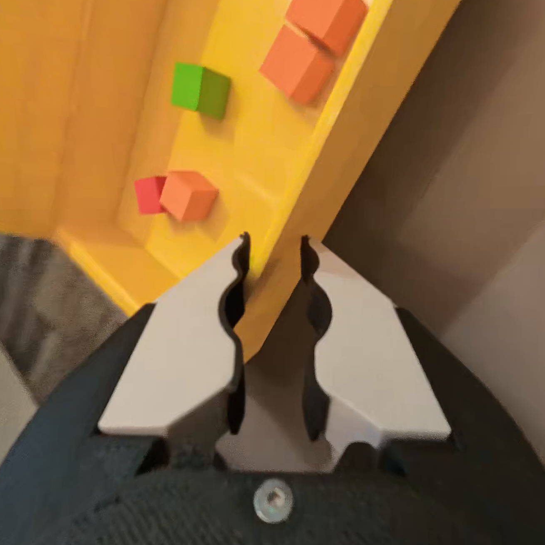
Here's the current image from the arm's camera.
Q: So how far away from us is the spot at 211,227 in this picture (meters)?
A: About 0.248 meters.
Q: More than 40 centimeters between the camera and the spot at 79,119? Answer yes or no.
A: No.
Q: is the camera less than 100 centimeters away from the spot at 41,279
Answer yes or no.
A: No.
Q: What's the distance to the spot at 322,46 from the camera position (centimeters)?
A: About 17.5 centimeters.
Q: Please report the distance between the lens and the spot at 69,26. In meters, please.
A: About 0.201 meters.
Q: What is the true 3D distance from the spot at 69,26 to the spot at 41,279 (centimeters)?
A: About 209.2 centimeters.
